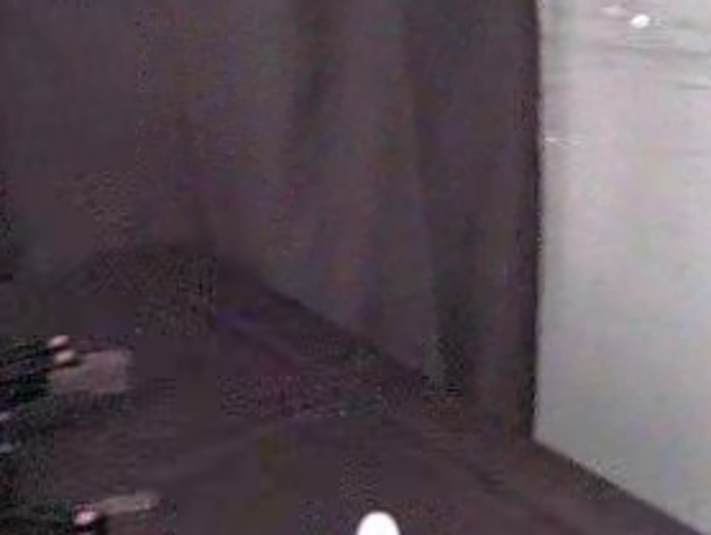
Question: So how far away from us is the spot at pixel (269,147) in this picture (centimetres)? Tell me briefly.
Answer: Somewhere near 90.5 centimeters.

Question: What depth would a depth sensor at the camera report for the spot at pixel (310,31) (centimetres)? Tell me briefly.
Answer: 87.2 centimeters.

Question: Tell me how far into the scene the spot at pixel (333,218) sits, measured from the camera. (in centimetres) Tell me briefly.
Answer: Roughly 94.4 centimeters from the viewpoint.

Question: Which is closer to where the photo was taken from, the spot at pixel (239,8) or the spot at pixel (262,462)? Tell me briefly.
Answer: The spot at pixel (262,462) is closest.

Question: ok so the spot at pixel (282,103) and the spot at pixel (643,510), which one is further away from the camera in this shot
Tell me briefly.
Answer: That would be the spot at pixel (282,103).

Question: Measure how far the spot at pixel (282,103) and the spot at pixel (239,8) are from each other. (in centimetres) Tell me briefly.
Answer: roughly 9.1 centimeters

